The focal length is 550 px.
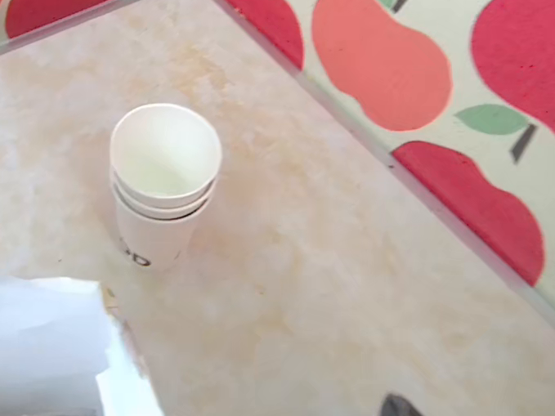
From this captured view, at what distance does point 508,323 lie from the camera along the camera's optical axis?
0.60 meters

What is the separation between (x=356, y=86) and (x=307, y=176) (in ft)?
0.45

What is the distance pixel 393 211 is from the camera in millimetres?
632

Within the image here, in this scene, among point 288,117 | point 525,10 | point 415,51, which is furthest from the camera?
point 288,117

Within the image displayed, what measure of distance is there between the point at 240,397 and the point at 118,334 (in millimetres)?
286

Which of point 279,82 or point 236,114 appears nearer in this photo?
point 236,114

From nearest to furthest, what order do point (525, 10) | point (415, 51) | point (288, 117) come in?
point (525, 10) → point (415, 51) → point (288, 117)

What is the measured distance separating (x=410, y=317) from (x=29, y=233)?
37.0cm

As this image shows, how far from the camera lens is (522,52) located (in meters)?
0.54

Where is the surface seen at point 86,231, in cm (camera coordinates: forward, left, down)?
(52.5, 18.9, 2.2)

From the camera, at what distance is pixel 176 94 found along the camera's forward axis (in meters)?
0.64

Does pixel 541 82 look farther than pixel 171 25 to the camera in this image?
No

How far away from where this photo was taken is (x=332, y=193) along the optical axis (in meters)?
0.63

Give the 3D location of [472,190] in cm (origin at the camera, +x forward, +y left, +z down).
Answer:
(64.8, -19.9, -2.4)

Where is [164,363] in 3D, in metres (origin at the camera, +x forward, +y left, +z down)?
(0.488, 0.100, 0.122)

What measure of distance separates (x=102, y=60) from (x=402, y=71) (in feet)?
1.15

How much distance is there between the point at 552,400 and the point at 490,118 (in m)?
0.24

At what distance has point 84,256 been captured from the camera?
51.2cm

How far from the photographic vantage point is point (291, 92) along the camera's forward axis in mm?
688

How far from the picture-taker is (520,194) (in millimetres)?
614

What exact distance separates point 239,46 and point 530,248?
38.1cm

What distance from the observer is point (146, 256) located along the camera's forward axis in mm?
493
